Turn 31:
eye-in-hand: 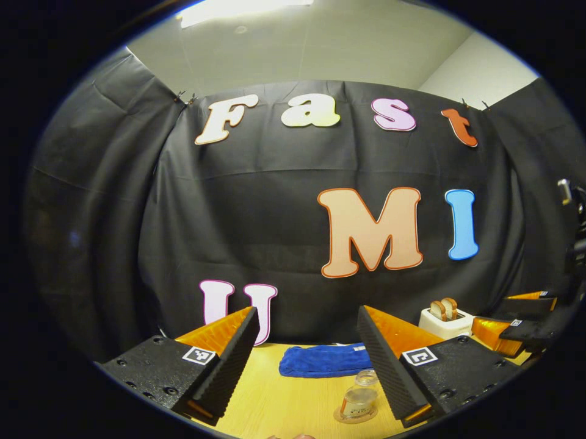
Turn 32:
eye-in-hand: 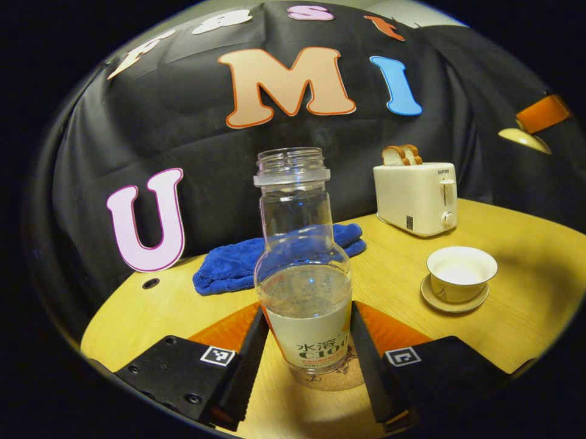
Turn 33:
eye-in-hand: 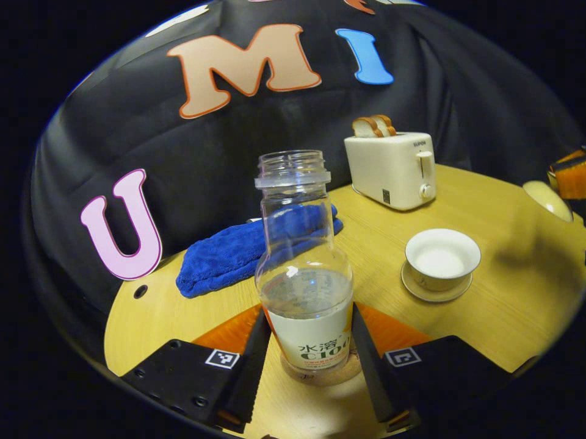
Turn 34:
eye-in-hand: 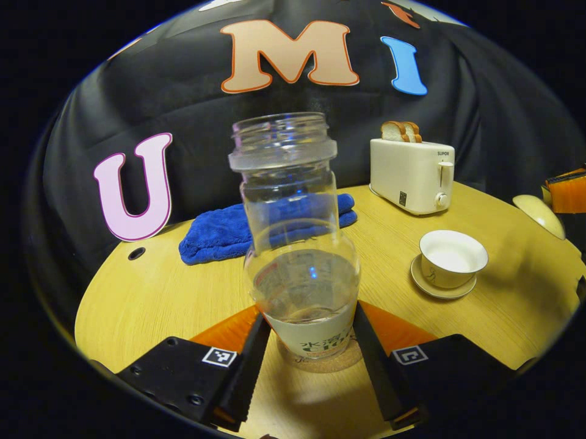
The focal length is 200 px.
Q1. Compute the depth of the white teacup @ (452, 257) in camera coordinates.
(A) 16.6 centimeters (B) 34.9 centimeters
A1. (A)

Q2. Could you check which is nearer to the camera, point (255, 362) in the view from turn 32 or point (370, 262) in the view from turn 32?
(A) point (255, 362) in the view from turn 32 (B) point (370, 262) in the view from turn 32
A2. (A)

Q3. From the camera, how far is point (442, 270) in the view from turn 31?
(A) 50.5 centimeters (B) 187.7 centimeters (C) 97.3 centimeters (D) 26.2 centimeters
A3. (A)

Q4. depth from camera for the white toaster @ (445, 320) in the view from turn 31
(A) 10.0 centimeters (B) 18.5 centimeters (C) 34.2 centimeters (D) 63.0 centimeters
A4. (C)

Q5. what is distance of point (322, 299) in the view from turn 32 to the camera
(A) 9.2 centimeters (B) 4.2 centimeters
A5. (A)

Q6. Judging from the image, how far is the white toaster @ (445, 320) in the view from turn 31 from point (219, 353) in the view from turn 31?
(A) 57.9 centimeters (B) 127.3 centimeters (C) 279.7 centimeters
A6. (A)

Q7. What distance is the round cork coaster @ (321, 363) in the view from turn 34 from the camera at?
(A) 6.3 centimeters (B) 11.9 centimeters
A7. (B)

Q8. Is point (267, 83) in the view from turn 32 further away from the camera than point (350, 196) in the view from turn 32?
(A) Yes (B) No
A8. (B)

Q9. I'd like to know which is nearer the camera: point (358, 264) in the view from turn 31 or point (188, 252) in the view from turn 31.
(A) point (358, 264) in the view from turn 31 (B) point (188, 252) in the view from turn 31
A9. (A)

